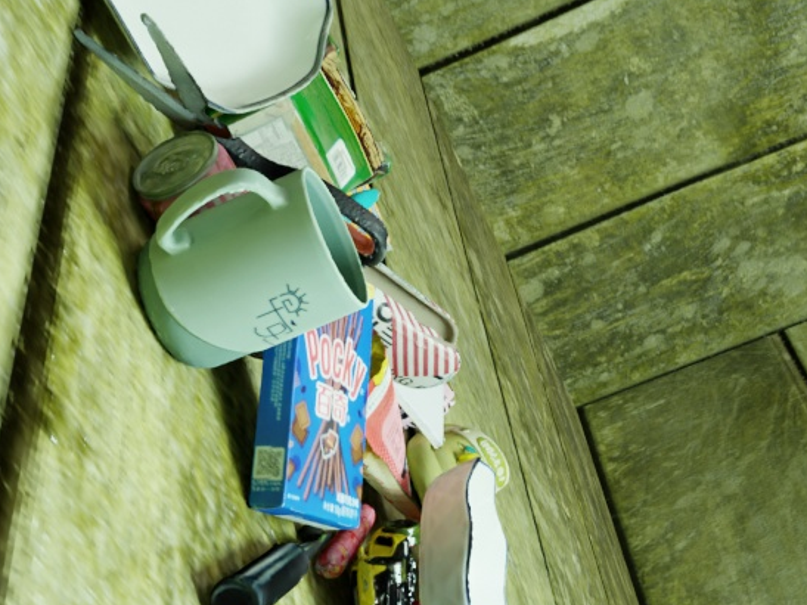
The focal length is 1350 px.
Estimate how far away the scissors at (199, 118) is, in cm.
82.6
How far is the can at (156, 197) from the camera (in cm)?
81.7
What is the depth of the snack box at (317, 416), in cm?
80.6
